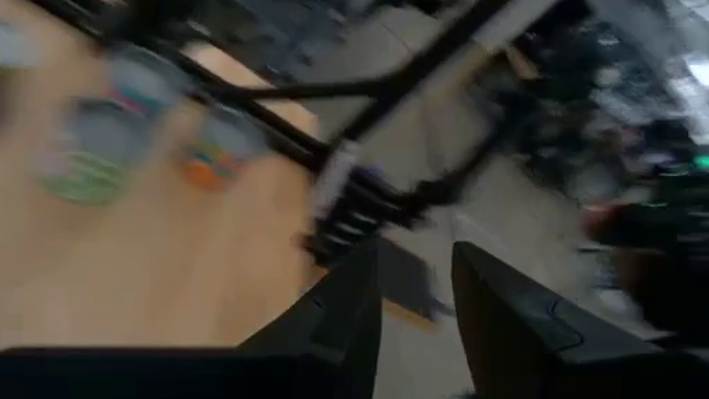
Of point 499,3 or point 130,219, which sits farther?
point 499,3

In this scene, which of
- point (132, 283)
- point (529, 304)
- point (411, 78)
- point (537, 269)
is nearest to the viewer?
point (529, 304)

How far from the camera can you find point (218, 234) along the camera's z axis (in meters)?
0.432

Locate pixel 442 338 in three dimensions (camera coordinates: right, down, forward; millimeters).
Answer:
(487, 765, 2464)

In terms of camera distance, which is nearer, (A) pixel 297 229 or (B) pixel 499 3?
(B) pixel 499 3

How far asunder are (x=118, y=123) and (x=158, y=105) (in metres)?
0.052

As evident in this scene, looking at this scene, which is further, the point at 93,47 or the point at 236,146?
the point at 93,47

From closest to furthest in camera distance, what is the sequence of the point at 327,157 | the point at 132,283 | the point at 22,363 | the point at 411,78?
the point at 22,363
the point at 132,283
the point at 411,78
the point at 327,157

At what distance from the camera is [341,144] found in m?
0.847

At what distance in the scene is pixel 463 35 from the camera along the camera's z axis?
0.695m

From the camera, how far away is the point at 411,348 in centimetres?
223.5

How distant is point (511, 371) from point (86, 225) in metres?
0.363

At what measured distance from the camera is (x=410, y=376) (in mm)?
2109

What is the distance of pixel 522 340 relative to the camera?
6.6 cm

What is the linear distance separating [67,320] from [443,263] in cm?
272.7

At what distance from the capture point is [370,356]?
89 mm

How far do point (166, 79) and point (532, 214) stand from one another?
4.995m

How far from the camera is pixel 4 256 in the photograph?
30.4 cm

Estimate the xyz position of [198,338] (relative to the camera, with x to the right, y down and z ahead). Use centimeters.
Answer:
(-12.1, 10.9, 36.1)

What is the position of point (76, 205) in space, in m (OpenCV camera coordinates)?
(-0.213, 0.004, 0.356)

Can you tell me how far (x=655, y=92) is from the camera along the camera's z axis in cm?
446.4

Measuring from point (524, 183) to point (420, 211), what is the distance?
4716 mm

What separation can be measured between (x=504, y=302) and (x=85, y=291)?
333 millimetres
